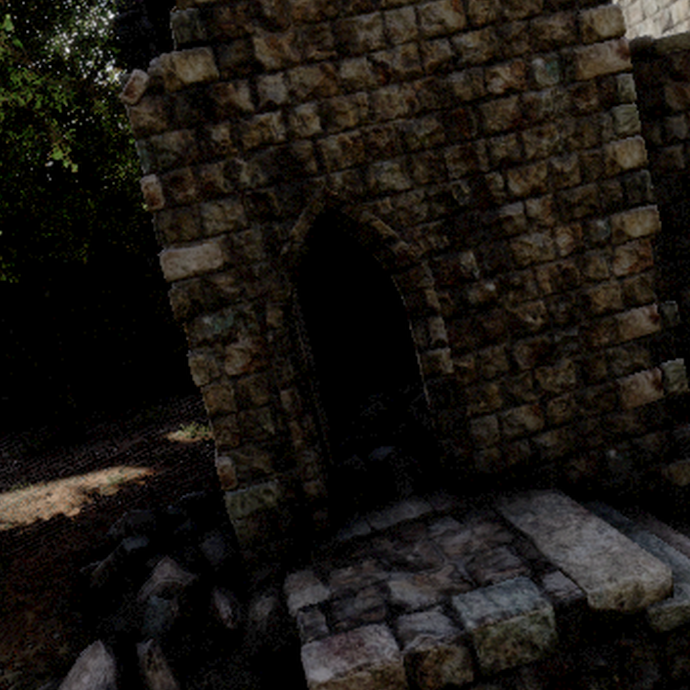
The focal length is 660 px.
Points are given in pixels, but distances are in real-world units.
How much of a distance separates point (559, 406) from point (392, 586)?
320 cm

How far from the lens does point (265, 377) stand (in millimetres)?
7743

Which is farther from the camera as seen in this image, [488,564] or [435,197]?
[435,197]

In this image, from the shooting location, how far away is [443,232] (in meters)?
7.93

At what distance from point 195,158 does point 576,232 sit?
472 centimetres

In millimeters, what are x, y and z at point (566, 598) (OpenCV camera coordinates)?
(1984, 2283, 6268)

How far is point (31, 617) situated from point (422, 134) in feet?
25.8

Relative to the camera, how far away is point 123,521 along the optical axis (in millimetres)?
9265

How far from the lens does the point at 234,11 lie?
7093 millimetres

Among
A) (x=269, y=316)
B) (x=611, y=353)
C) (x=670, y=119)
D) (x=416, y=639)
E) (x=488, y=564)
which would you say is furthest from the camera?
(x=670, y=119)

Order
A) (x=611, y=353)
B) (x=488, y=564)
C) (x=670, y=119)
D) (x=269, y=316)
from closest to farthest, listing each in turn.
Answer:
1. (x=488, y=564)
2. (x=269, y=316)
3. (x=611, y=353)
4. (x=670, y=119)

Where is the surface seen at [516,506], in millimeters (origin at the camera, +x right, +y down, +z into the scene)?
(2001, 1880, 8041)

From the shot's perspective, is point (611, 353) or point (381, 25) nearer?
point (381, 25)

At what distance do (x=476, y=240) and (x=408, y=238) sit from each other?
2.78ft

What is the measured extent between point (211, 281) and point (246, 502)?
266 centimetres

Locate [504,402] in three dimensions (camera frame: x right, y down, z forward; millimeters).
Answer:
(1959, 682, 8388)

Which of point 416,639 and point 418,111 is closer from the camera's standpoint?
point 416,639

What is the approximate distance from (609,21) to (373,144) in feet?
10.7

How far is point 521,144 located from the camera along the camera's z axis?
314 inches

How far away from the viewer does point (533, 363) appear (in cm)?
839

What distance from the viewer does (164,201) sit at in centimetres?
720

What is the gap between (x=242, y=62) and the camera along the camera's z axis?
7.19 m

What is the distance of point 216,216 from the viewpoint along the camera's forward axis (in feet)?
24.2
